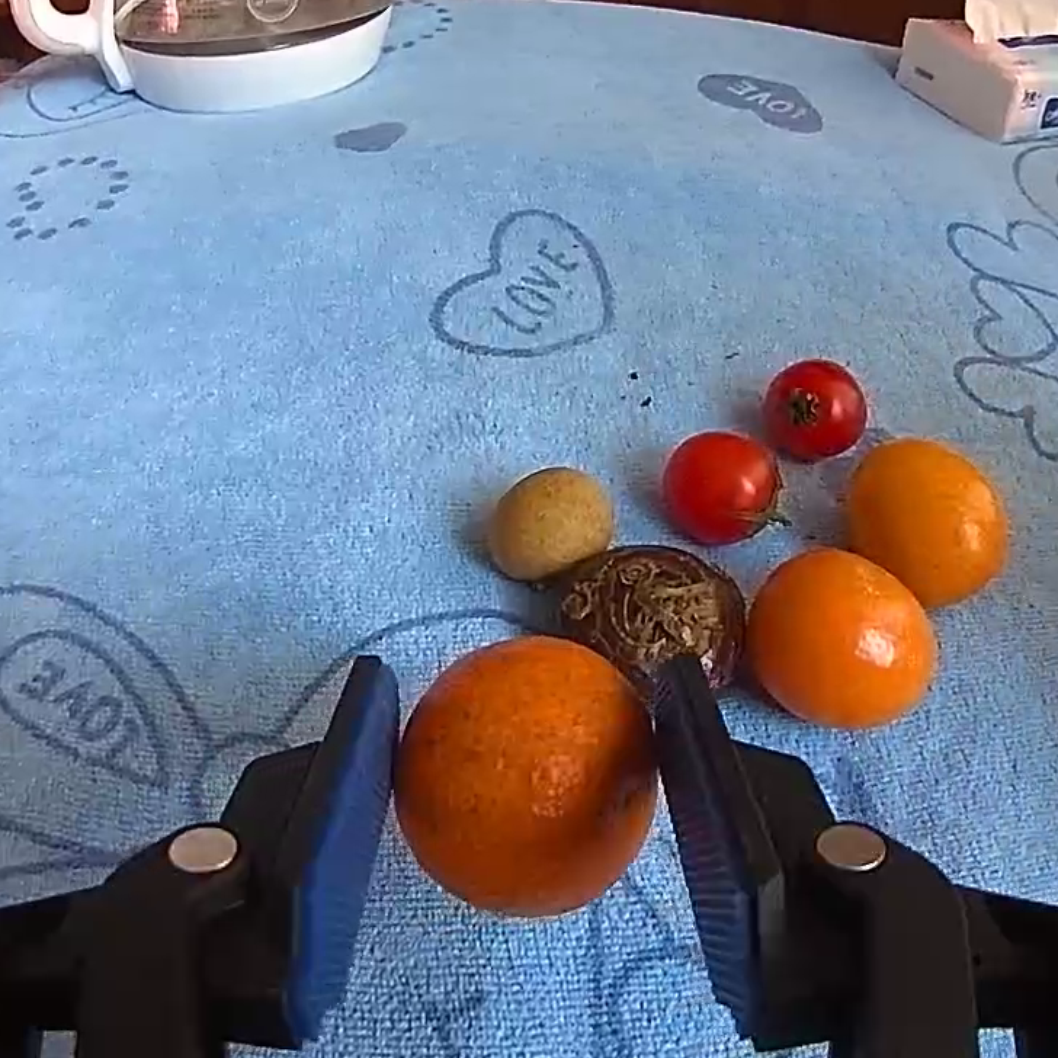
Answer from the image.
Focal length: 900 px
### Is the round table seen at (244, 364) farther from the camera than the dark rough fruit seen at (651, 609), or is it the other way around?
The farther one is the round table.

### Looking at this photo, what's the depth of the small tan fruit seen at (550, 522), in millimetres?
196 mm from the camera.

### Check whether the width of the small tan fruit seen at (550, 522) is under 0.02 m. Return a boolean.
false

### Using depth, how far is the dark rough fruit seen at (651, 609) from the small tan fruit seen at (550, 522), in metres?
Roughly 0.032 m.

